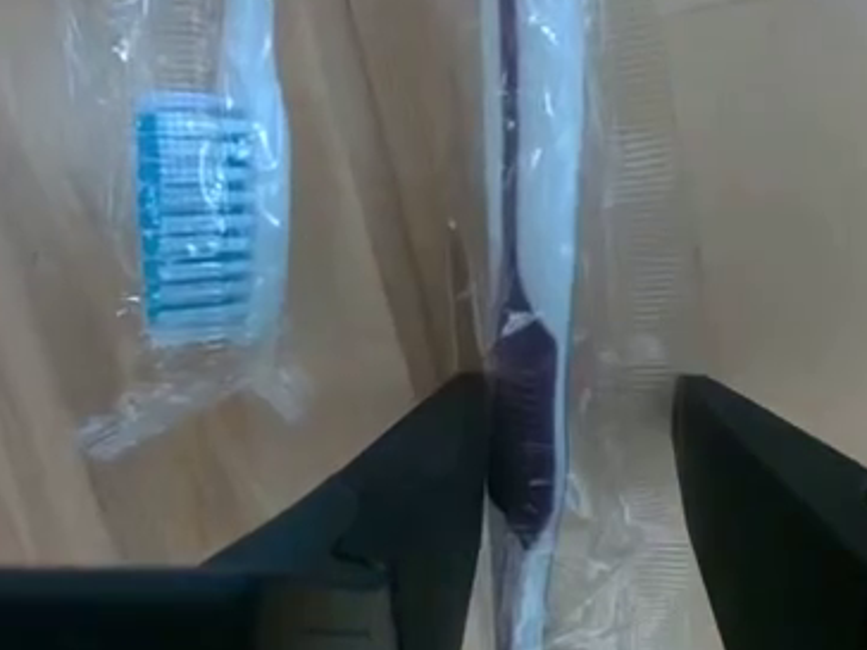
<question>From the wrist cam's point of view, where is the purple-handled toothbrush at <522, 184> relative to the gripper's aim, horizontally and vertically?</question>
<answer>10 mm to the left and 29 mm up, roughly.</answer>
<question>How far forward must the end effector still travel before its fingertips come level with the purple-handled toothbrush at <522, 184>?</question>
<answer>About 9 mm, forward only.</answer>
